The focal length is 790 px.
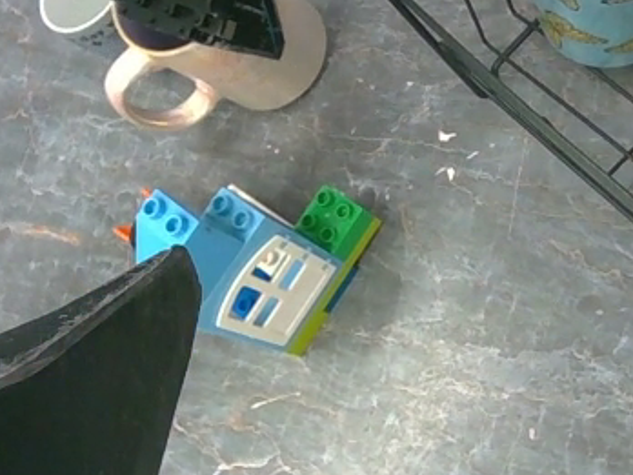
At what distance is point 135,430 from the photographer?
125 mm

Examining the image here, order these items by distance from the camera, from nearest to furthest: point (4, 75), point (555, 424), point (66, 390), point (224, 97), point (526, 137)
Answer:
point (66, 390)
point (555, 424)
point (526, 137)
point (224, 97)
point (4, 75)

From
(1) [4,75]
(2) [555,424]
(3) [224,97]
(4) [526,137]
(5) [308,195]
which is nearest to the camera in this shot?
(2) [555,424]

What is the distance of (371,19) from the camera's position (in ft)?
1.733

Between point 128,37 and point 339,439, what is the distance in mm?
259

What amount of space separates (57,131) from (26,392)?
0.567m

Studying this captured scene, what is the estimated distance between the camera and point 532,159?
45.4 centimetres

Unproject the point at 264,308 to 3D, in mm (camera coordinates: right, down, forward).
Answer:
(-26, 37, 429)

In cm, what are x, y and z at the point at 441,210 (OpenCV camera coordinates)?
(7.6, -1.7, 47.2)

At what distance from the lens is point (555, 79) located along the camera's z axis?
1.501 ft

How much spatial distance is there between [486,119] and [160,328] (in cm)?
37.4

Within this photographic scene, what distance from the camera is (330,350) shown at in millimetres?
482

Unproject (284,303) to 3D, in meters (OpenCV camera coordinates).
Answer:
(-0.016, 0.035, 0.440)

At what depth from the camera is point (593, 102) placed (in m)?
0.442

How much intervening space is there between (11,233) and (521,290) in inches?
15.20

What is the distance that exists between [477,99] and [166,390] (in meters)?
0.380

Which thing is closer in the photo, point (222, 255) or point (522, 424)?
point (222, 255)

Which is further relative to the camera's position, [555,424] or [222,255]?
[555,424]

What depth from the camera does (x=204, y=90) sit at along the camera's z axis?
53.0 cm

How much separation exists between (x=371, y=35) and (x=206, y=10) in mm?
177

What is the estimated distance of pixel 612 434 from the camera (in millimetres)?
399

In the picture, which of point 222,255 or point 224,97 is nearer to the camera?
point 222,255

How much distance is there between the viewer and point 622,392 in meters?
0.401
